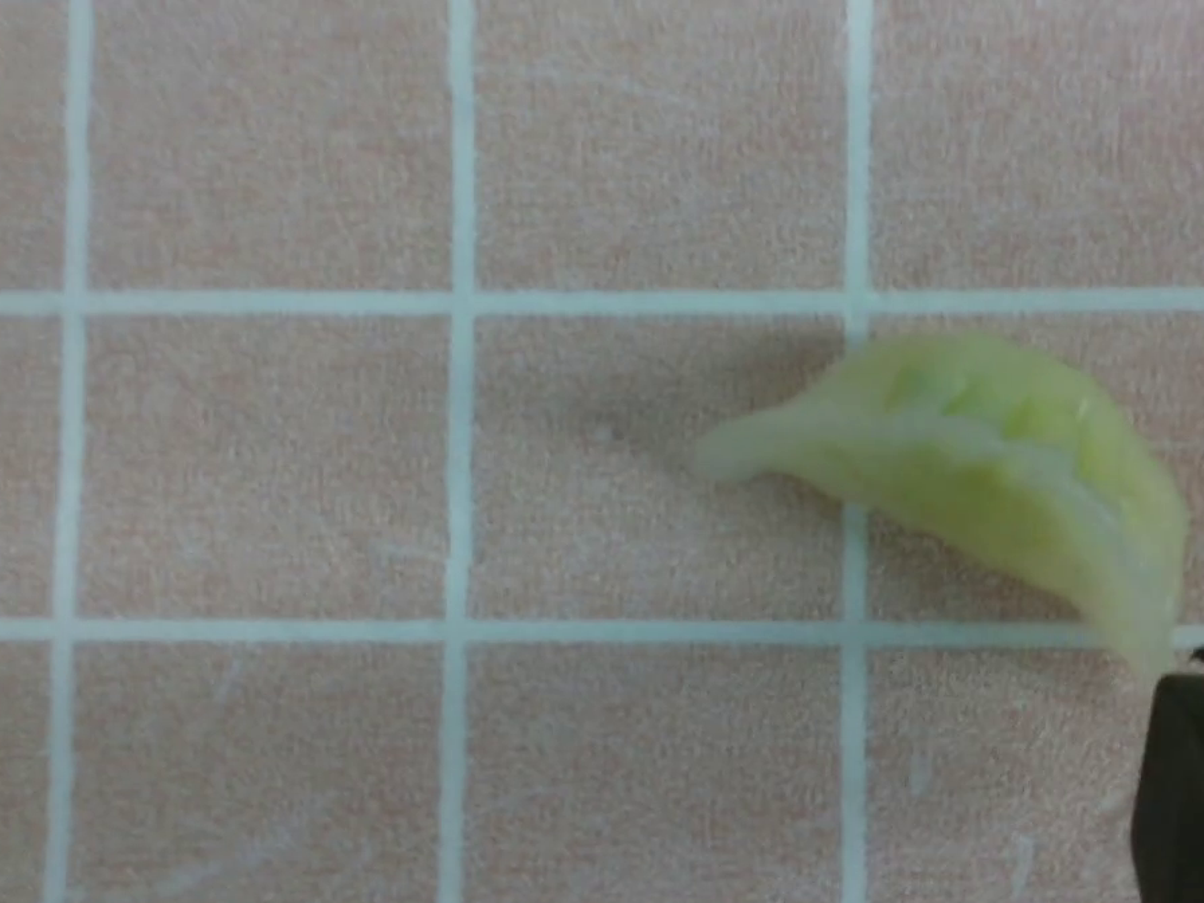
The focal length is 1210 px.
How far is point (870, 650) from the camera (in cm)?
14.7
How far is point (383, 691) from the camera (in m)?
0.149
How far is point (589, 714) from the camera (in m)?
0.148
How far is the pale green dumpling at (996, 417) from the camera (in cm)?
13.3
